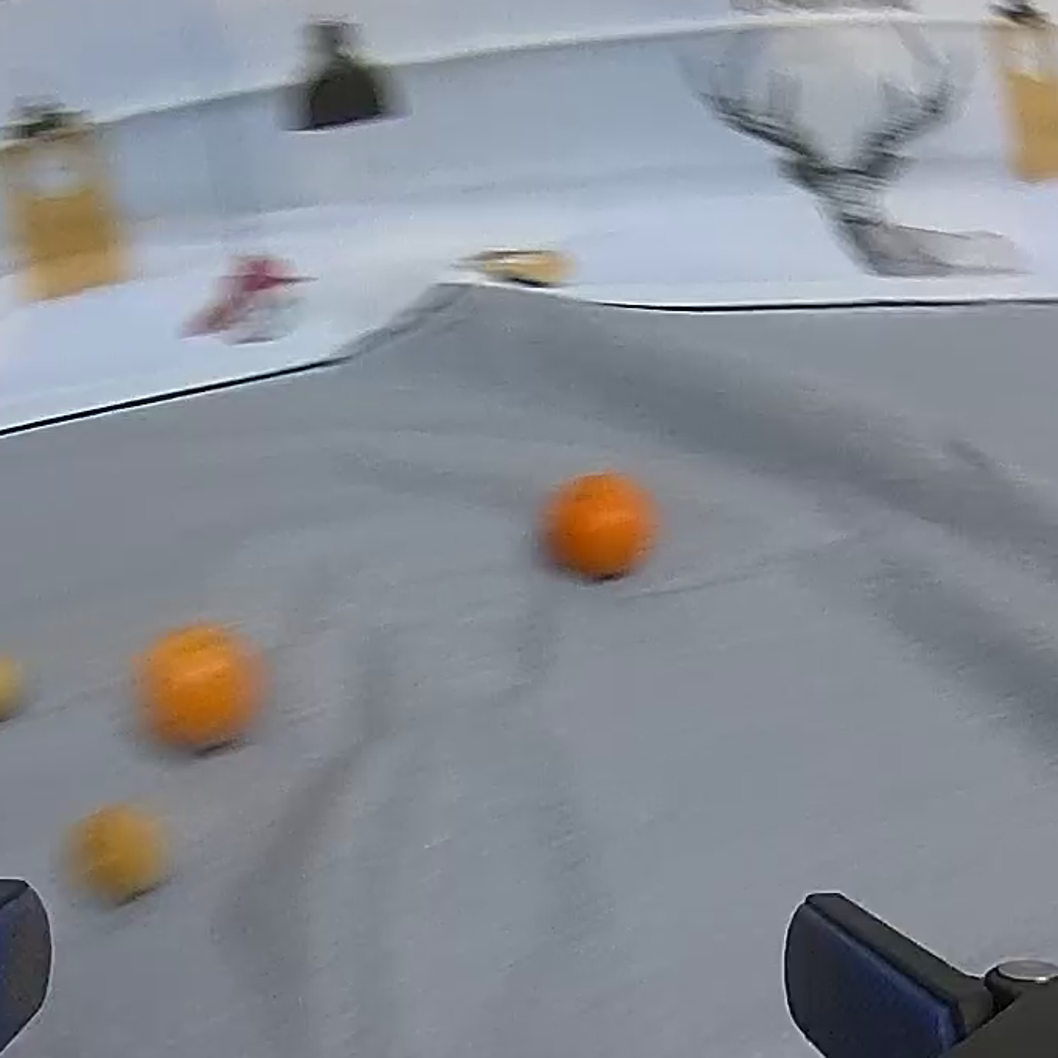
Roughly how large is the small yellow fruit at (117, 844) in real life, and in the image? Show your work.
Actual size ~ 2.8 cm
Opposite edges: (117, 806), (117, 904)
Apparent size = 904 - 806 = 98 px
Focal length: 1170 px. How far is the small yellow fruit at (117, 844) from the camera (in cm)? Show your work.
Depth = focal length * actual size / apparent size = 1170 * 2.8 / 98 = 33.4 cm
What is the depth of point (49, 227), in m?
0.597
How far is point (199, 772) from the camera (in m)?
0.356
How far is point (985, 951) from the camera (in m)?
0.281
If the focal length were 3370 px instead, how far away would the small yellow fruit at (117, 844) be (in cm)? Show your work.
Depth = focal length * actual size / apparent size = 3370 * 2.8 / 98 = 96.3 cm
